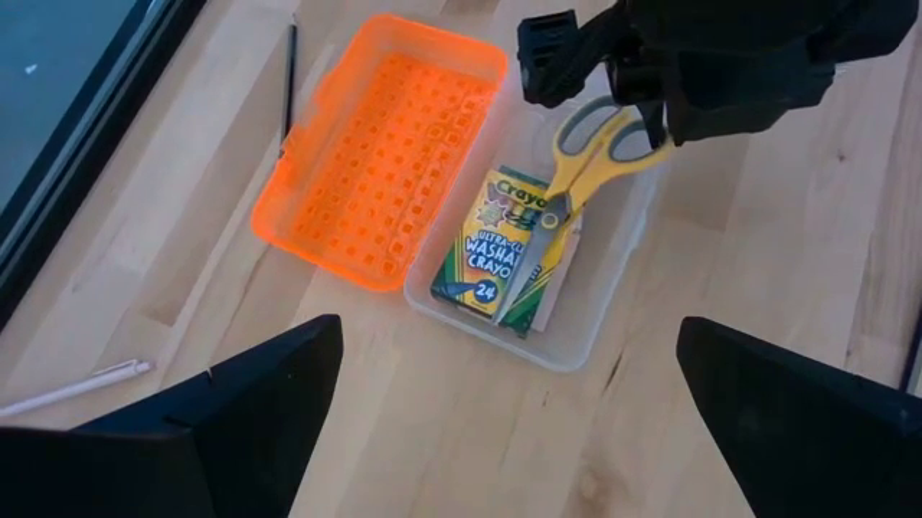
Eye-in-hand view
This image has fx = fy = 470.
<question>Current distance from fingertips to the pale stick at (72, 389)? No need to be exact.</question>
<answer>~16 inches</answer>
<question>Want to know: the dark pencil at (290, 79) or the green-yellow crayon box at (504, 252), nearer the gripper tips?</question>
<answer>The green-yellow crayon box</answer>
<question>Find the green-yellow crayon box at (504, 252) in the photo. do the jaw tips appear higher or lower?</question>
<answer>Lower</answer>
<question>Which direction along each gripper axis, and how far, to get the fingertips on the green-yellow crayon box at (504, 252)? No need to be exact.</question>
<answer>Right: 1 inch, down: 2 inches, forward: 8 inches</answer>
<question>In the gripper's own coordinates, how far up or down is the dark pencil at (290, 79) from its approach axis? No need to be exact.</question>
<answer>Up: 3 inches</answer>
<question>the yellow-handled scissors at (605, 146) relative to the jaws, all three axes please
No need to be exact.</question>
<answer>Right: 4 inches, up: 1 inch, forward: 10 inches</answer>
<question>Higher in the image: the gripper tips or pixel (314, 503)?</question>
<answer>The gripper tips</answer>
